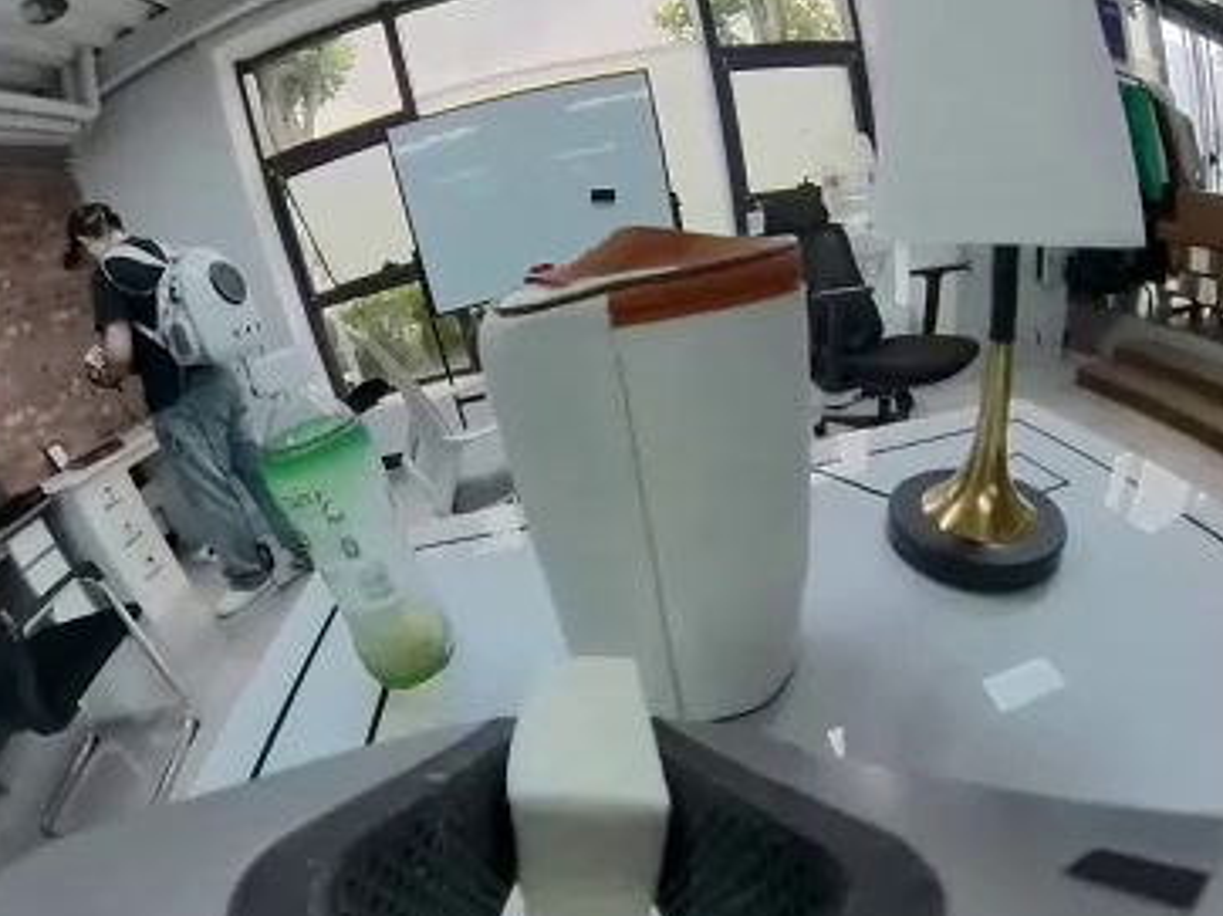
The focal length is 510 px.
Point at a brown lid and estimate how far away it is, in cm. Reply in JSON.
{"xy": [707, 288], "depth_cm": 16.0}
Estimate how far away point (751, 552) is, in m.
0.21
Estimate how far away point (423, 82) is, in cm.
237.0
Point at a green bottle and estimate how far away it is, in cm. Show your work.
Location: (359, 549)
Opposite edges: (313, 559), (395, 518)
Size in the image = √((395 − 313)² + (559 − 518)²) = 92 px
Physical size ≈ 5.3 cm
Depth = focal length × physical size / size in the image = 510 × 5.3 / 92 = 29.4 cm
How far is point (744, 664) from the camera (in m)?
0.23
